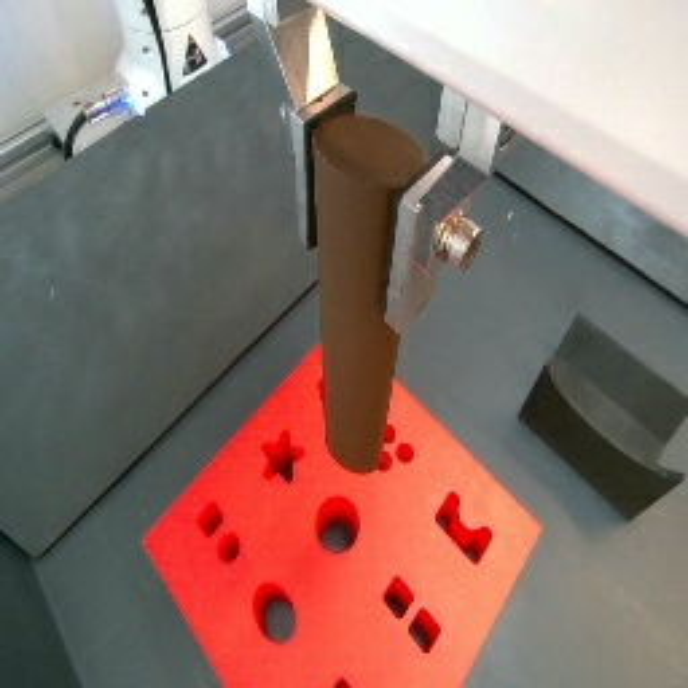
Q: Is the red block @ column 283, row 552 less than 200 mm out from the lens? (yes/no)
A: No
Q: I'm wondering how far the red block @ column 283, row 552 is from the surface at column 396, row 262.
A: About 25.5 cm, straight-line.
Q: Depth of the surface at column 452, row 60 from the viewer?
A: Maybe 7.5 cm.
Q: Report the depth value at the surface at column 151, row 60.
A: Roughly 52.3 cm from the viewpoint.
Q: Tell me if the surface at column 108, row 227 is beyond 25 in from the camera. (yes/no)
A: No
